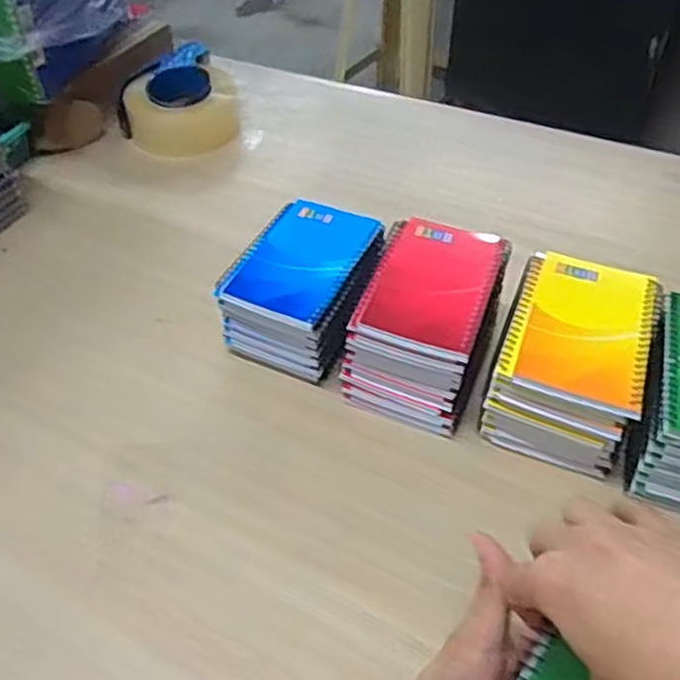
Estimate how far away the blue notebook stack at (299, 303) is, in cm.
59.0
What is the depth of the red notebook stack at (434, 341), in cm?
56.0
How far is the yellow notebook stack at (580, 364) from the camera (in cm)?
52.8
